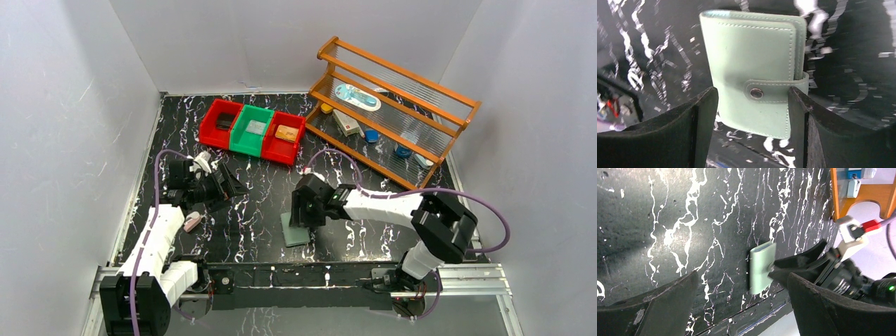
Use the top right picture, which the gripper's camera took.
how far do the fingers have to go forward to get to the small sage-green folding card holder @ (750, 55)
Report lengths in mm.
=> Approximately 17 mm.
